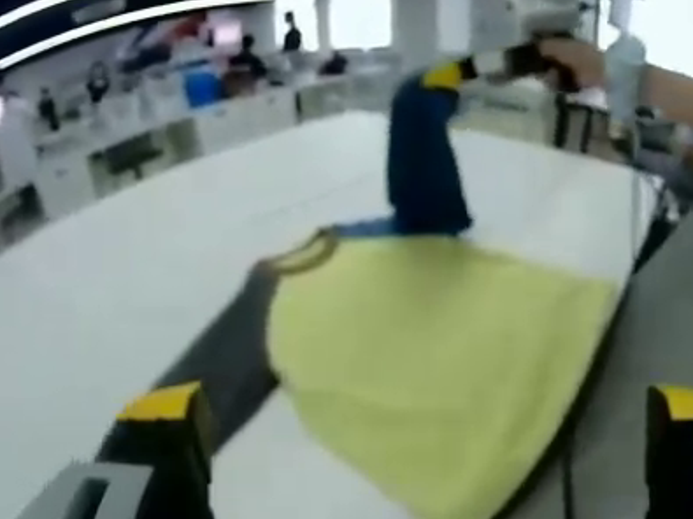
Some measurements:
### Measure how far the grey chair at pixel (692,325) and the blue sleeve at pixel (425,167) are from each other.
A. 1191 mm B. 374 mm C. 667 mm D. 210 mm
B. 374 mm

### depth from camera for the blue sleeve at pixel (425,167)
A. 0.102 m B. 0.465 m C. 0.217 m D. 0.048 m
B. 0.465 m

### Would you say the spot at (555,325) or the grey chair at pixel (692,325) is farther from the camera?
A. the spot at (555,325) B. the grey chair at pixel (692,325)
A. the spot at (555,325)

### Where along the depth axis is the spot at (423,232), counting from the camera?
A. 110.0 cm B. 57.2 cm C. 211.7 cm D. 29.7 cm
B. 57.2 cm

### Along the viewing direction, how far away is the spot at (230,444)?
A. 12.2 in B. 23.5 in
A. 12.2 in

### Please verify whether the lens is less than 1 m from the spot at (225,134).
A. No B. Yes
A. No

